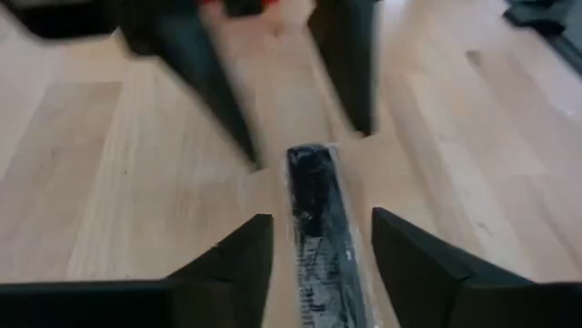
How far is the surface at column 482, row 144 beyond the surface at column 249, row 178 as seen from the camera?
3 cm
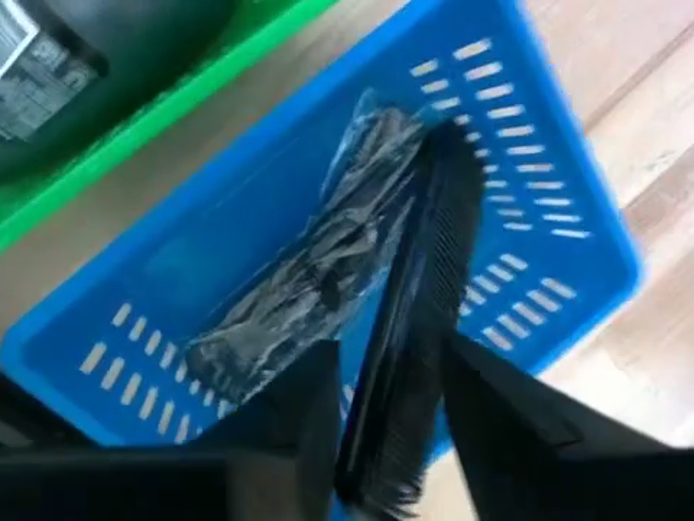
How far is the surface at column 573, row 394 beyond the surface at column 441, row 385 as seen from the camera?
14 cm
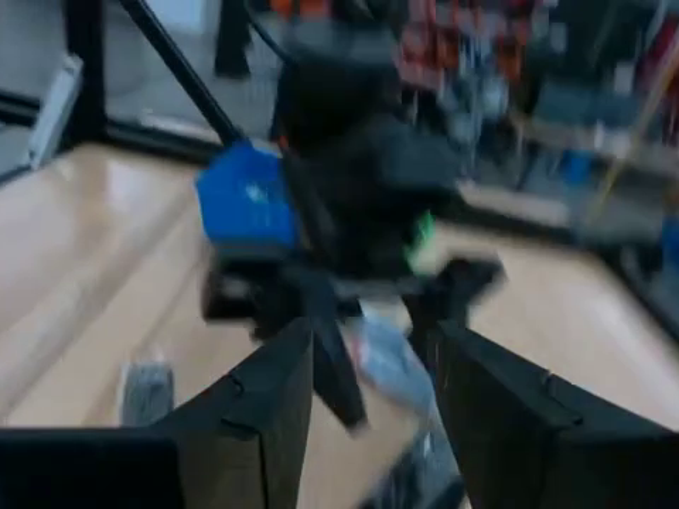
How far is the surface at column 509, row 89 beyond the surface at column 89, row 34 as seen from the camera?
141 cm
